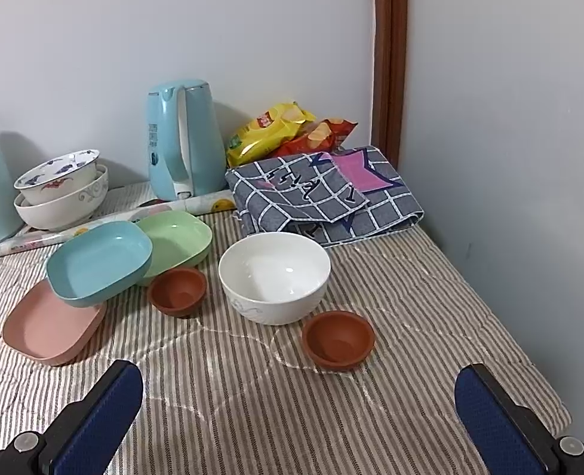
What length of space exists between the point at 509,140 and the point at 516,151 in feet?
0.07

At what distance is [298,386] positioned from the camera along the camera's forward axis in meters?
0.33

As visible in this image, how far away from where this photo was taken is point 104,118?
0.65 m

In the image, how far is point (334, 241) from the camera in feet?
1.72

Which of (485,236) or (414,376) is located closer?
(414,376)

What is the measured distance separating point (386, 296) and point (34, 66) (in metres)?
0.76

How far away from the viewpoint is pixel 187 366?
35.5cm

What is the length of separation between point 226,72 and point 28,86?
41.6 cm

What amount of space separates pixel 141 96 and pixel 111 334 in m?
0.48

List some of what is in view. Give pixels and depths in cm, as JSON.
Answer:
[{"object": "folded checked cloth", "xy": [328, 199], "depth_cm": 56.0}, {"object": "white bowl", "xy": [274, 278], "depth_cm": 43.4}, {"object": "blue kettle", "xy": [182, 139], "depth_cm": 56.4}, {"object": "pink plate", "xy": [51, 327], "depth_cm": 38.4}, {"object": "blue plate", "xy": [100, 263], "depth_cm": 44.2}, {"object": "green plate", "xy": [179, 238], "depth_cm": 54.0}]

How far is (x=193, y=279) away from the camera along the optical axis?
17.07 inches

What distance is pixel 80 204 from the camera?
1.786 ft

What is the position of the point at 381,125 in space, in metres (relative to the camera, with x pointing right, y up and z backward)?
(0.200, 0.254, -0.789)

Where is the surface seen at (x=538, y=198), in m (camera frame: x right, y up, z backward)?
(0.342, 0.059, -0.427)

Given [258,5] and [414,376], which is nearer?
[414,376]

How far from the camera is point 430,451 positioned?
26.8 centimetres

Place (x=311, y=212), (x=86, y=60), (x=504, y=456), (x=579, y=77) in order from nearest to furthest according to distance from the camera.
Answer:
(x=504, y=456) < (x=579, y=77) < (x=311, y=212) < (x=86, y=60)

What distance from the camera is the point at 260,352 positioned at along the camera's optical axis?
37.0 centimetres
